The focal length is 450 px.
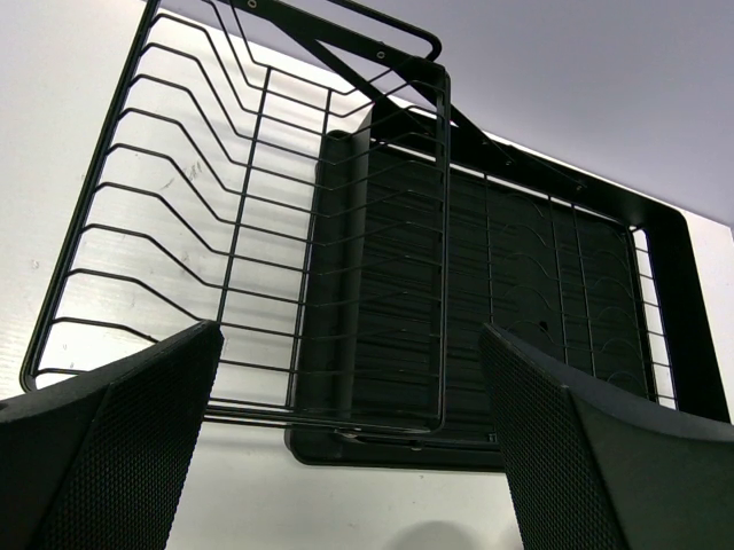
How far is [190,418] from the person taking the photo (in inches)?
4.92

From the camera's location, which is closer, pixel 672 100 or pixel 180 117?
pixel 180 117

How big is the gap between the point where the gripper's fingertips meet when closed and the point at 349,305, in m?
0.183

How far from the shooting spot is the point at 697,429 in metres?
0.065

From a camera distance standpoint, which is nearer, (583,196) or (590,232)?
(583,196)

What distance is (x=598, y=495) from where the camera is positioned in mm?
74

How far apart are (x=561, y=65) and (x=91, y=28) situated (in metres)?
0.460

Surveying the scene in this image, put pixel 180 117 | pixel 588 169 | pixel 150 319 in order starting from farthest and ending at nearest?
pixel 588 169
pixel 180 117
pixel 150 319

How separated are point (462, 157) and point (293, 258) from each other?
196mm

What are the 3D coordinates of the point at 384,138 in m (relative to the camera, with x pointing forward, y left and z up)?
(0.425, -0.018, 0.133)

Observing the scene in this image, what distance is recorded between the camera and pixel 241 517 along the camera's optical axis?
342 mm

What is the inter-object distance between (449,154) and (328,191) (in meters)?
0.125

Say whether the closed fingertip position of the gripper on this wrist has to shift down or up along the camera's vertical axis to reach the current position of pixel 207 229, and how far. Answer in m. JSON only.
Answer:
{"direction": "up", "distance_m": 0.060}

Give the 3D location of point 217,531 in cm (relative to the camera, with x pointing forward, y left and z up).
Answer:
(33.3, 11.1, -19.0)

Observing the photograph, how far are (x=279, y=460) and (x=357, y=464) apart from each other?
0.209 feet

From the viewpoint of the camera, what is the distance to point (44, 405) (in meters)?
0.077

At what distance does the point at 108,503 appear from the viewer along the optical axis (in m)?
0.085

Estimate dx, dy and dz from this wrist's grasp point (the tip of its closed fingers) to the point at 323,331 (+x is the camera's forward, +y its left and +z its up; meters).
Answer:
(0.190, 0.025, -0.023)

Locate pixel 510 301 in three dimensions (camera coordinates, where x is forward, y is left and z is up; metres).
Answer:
(0.478, -0.155, -0.026)

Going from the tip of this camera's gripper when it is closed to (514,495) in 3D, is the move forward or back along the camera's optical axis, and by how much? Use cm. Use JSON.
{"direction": "back", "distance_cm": 3.4}

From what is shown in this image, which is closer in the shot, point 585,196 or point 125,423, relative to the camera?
point 125,423

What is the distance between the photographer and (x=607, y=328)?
524mm

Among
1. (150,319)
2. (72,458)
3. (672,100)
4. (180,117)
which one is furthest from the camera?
(672,100)

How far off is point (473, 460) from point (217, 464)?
0.711 feet

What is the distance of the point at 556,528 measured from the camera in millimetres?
90

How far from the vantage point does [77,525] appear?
0.254ft

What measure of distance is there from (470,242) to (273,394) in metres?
0.250
